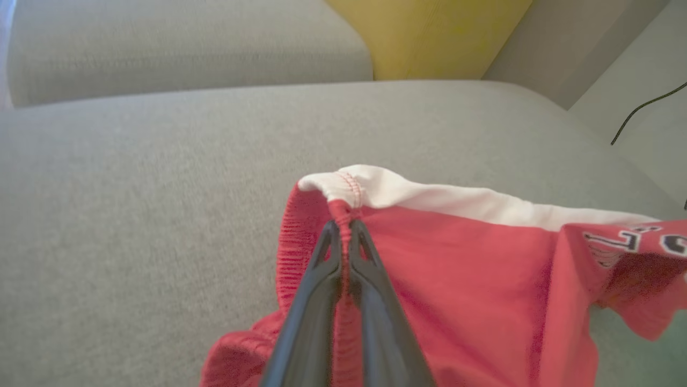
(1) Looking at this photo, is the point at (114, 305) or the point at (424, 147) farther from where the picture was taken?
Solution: The point at (424, 147)
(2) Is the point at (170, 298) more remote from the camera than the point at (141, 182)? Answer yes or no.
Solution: No
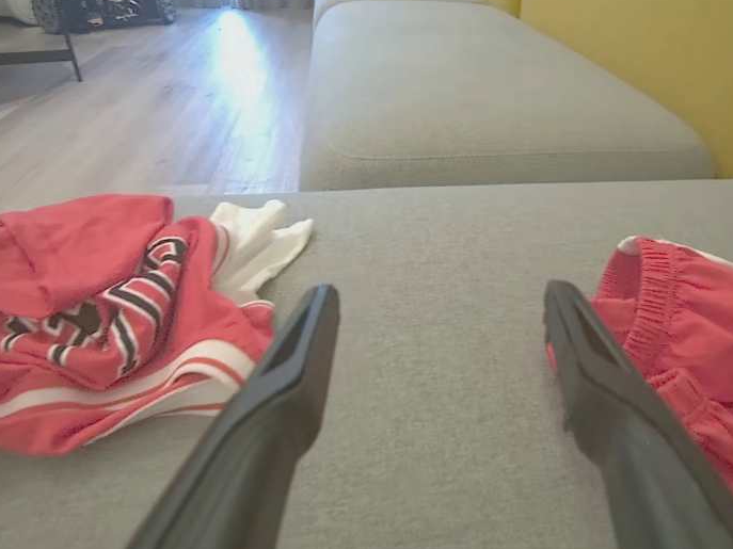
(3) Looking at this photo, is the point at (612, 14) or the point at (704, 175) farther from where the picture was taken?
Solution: The point at (612, 14)
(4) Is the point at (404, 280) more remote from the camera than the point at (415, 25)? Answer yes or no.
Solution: No
